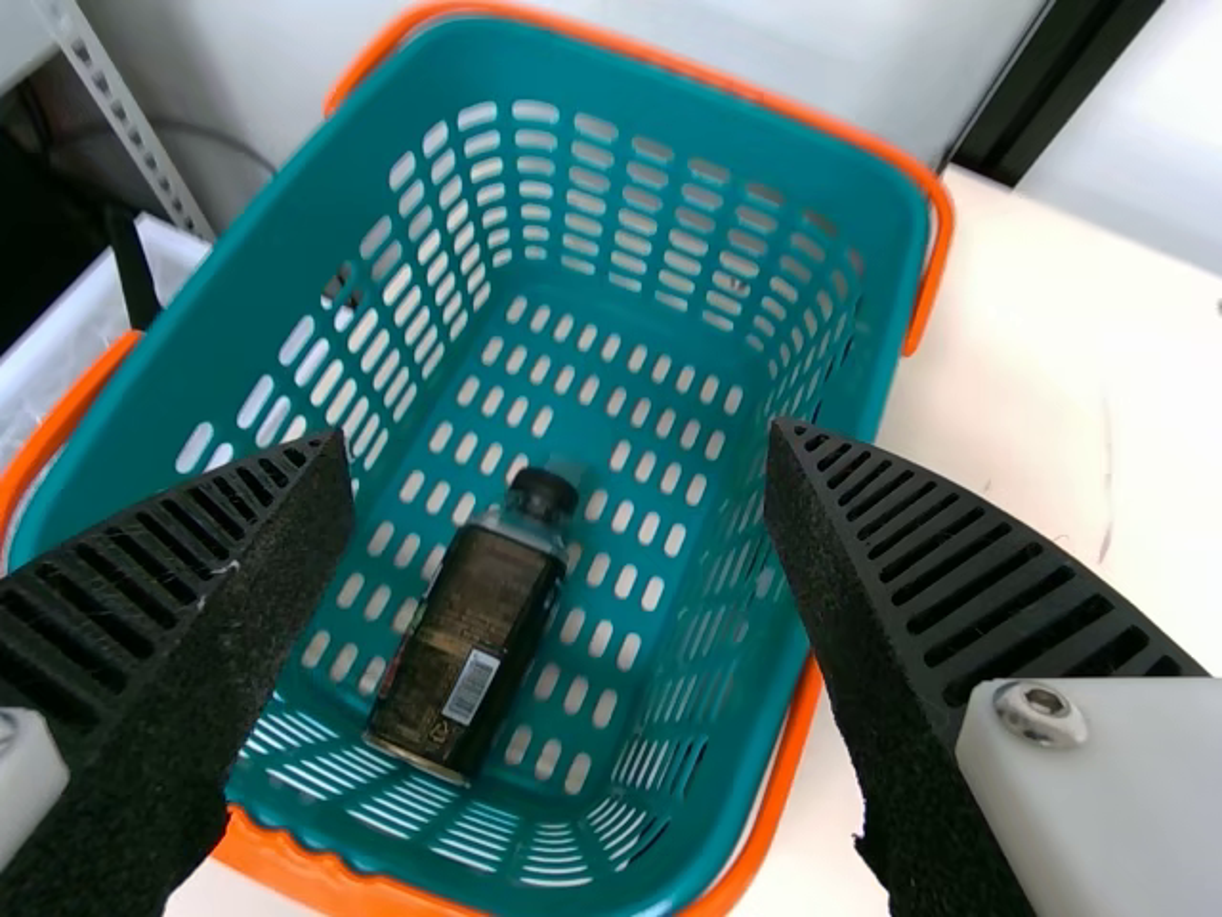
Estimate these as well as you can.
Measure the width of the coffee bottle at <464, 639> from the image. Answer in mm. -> Roughly 60 mm.
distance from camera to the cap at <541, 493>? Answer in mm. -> I'd say 408 mm.
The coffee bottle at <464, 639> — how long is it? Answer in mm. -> Around 158 mm, longest side.
